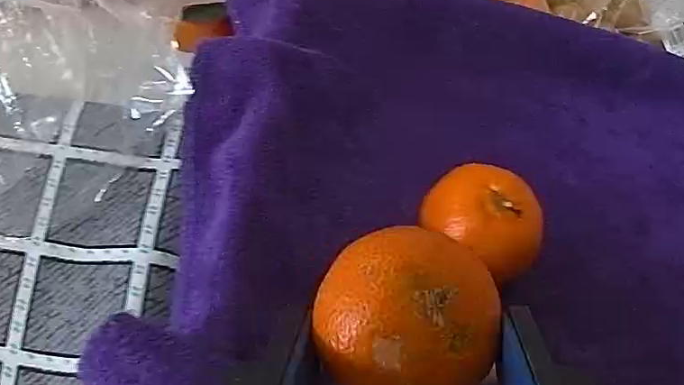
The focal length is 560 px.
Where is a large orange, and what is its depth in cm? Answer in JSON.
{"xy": [407, 308], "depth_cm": 10.4}
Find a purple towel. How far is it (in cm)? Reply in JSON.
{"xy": [678, 182], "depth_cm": 26.7}
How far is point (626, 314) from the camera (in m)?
0.206
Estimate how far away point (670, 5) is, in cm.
31.1
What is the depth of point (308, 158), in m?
0.188
